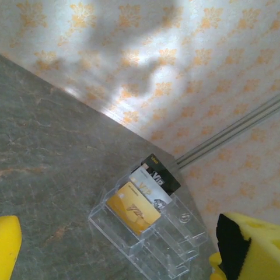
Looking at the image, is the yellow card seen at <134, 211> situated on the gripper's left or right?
Going by the photo, right.

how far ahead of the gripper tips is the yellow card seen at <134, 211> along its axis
I'd say 23 cm.

